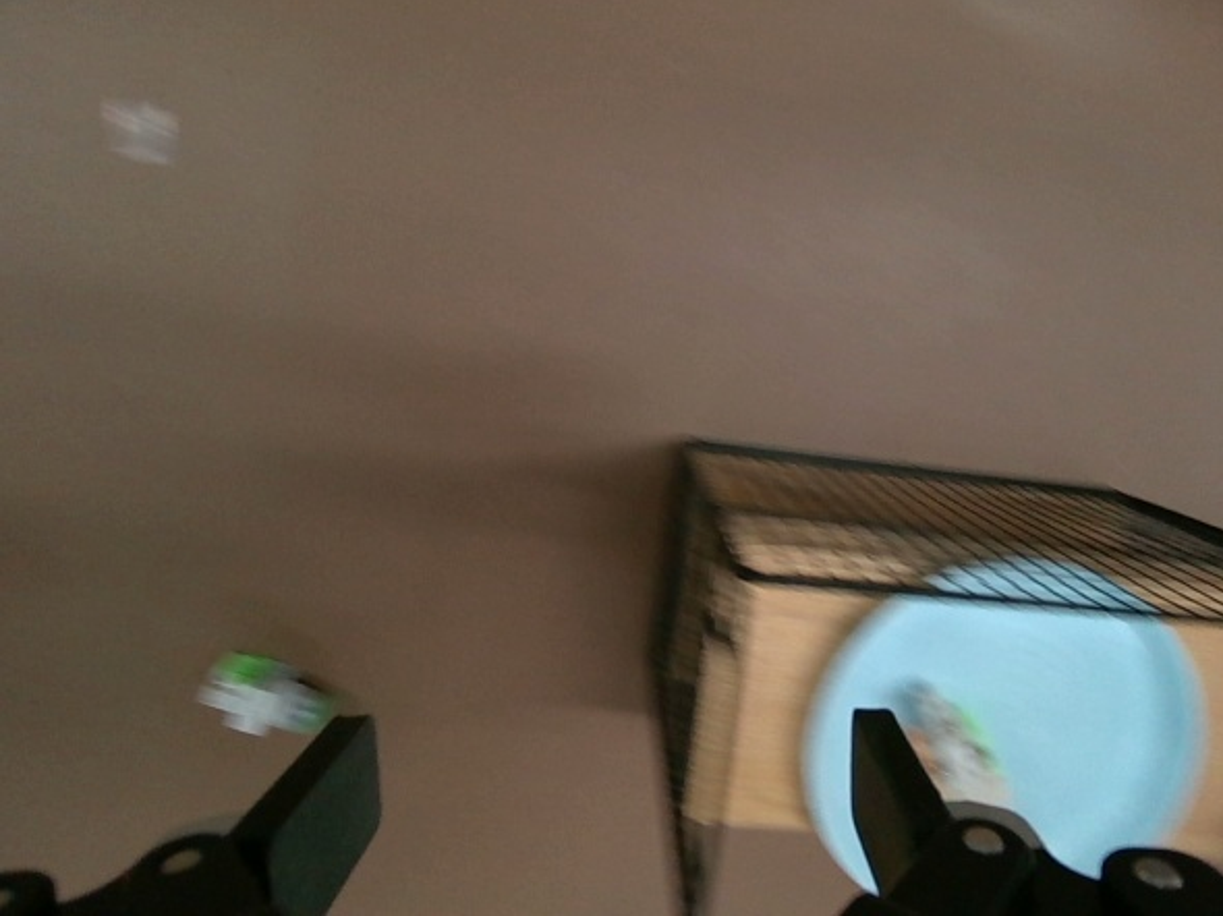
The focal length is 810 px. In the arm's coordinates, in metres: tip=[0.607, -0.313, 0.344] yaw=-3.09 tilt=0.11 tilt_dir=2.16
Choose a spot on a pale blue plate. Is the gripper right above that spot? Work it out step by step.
Pale blue plate: at (1085, 699)
Going straight down, the gripper lands at: (622, 426)
Error right in the picture ≈ 0.218 m
Error up in the picture ≈ -0.110 m
Picture right, in the arm's axes = (cos(yaw), sin(yaw)) = (cos(-3.09), sin(-3.09)) = (-0.999, -0.052)
Picture up, in the arm's axes = (-sin(yaw), cos(yaw)) = (0.052, -0.999)
Move = error right * picture right + error up * picture up = 0.218 * (-0.999, -0.052) + (-0.110) * (0.052, -0.999) = (-0.224, 0.099) m
New position = tip + move = (0.607, -0.313) + (-0.224, 0.099) = (0.383, -0.214) m
Distance to move = sqrt((-0.224)^2 + 0.099^2) = 0.245 m
Lined up (within 0.02 m)? 0.245 >= 0.02, so no
